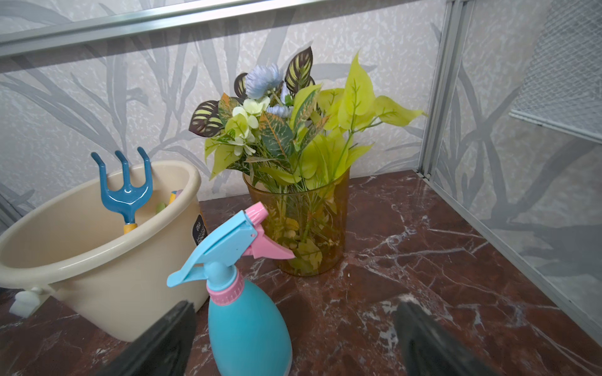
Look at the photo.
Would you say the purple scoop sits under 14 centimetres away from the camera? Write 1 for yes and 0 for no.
Purple scoop not found.
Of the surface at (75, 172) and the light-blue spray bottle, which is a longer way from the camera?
surface at (75, 172)
